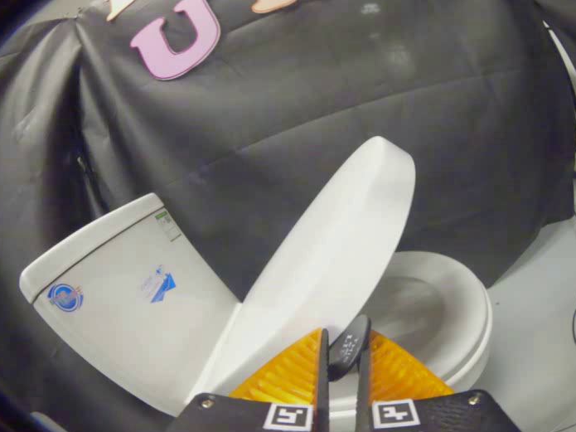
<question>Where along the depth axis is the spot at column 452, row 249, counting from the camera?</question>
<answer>That's 65.1 cm.</answer>
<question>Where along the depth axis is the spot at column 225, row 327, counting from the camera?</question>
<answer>That's 49.9 cm.</answer>
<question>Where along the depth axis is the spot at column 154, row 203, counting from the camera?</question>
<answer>That's 49.4 cm.</answer>
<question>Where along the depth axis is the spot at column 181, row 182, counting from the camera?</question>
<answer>That's 76.0 cm.</answer>
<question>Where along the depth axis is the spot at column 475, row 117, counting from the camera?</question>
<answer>That's 49.8 cm.</answer>
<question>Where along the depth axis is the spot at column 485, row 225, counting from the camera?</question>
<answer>That's 60.0 cm.</answer>
